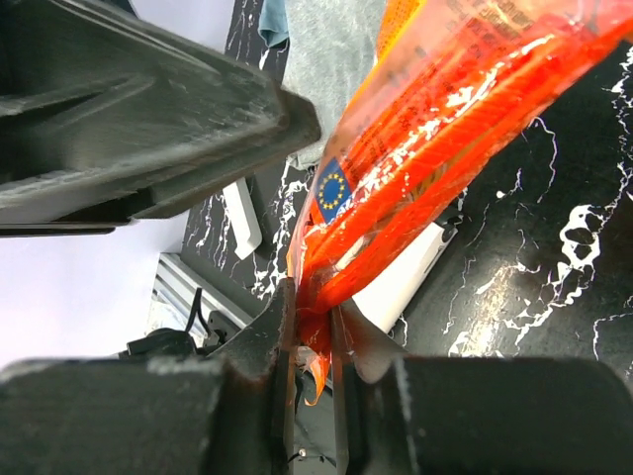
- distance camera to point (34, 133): 10.2 centimeters
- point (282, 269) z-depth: 46.8 centimeters
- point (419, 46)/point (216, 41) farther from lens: point (216, 41)
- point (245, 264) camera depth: 52.2 centimeters
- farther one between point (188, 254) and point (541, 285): point (188, 254)
